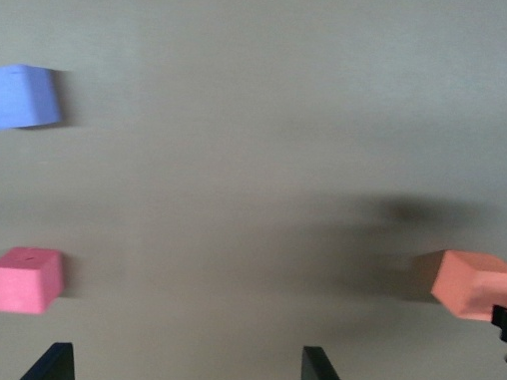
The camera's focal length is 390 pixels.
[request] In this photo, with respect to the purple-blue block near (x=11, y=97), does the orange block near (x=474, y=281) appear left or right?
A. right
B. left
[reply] A.
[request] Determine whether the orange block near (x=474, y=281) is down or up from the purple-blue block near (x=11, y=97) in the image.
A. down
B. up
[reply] A.
